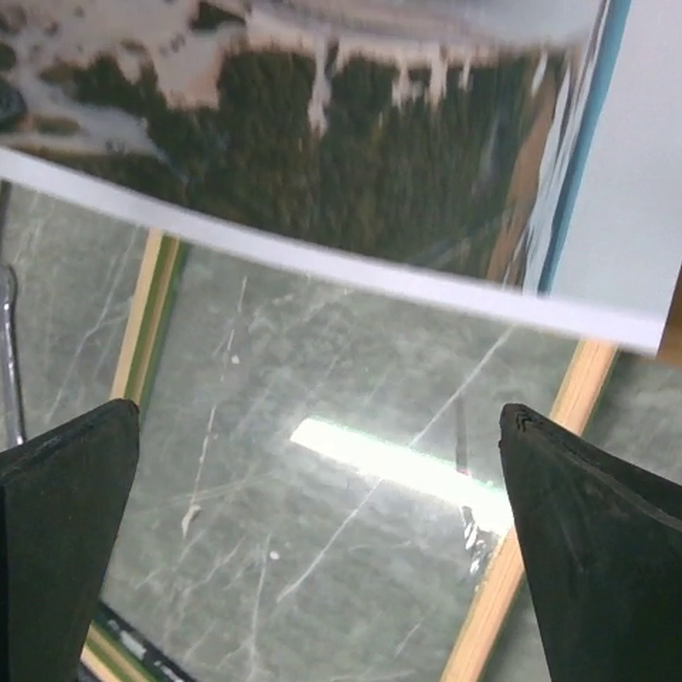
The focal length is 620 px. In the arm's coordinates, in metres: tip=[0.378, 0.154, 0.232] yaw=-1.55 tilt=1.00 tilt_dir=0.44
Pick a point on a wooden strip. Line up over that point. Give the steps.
Wooden strip: at (586, 377)
Spot straight below the gripper: (552, 375)
Gap right in the picture ≈ 0.022 m
Gap up in the picture ≈ 0.001 m
Picture right, in the arm's axes = (cos(yaw), sin(yaw)) = (cos(-1.55), sin(-1.55)) = (0.021, -1.000)
Picture up, in the arm's axes = (-sin(yaw), cos(yaw)) = (1.000, 0.021)
Move = gap right × picture right + gap up × picture up = 0.022 × (0.021, -1.000) + 0.001 × (1.000, 0.021) = (0.001, -0.022) m
Target = tip + move = (0.378, 0.154) + (0.001, -0.022) = (0.379, 0.132) m
Length of the move = √(0.001² + (-0.022)²) = 0.022 m
Lined up already (within 0.02 m)? 0.022 ≥ 0.02, so no
